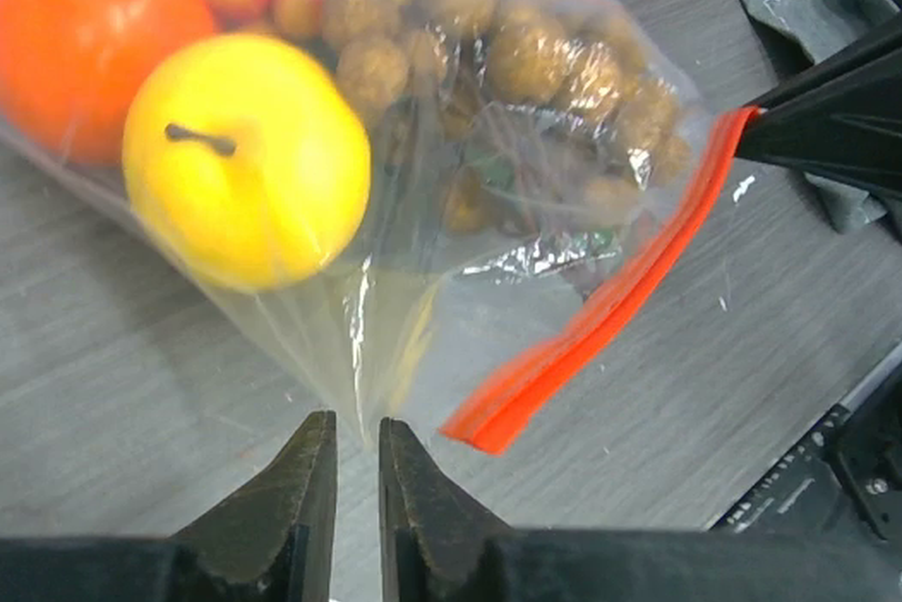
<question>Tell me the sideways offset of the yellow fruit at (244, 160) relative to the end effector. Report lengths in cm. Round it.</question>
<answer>Left 3 centimetres.</answer>
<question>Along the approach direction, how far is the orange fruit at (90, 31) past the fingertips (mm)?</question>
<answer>127 millimetres.</answer>
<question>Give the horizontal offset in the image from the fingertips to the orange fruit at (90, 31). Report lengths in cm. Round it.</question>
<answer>Left 8 centimetres.</answer>
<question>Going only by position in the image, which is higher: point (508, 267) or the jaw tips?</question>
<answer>Point (508, 267).</answer>
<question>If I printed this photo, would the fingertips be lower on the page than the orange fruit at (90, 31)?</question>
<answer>Yes.</answer>
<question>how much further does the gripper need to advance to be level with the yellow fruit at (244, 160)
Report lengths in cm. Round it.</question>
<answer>8 centimetres.</answer>
